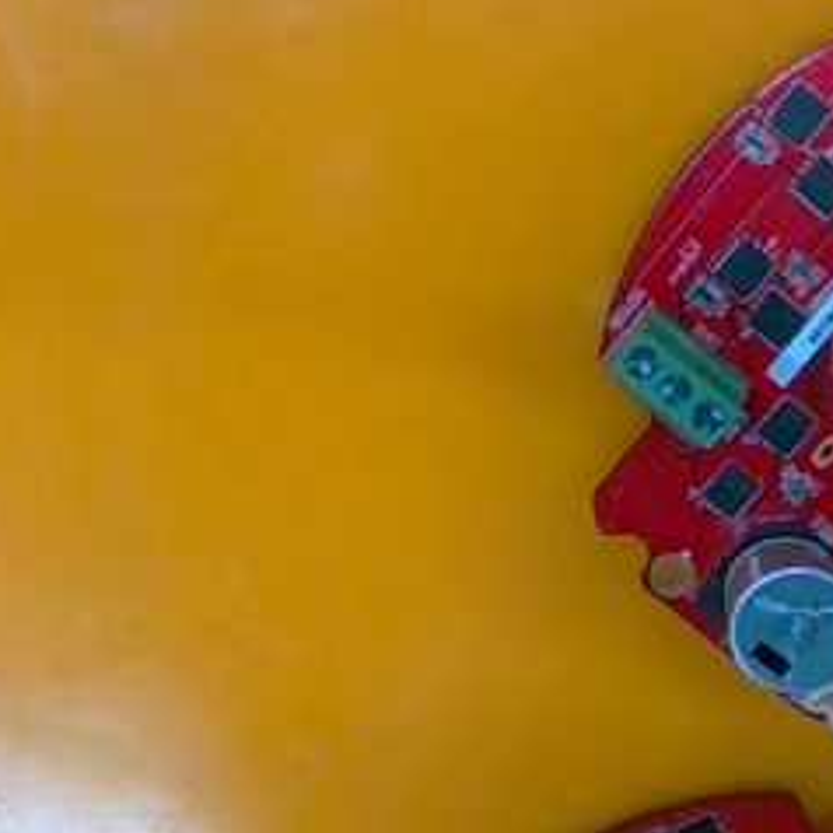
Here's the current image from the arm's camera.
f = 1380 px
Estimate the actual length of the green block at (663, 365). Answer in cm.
The actual length of the green block at (663, 365) is close to 1.7 cm.
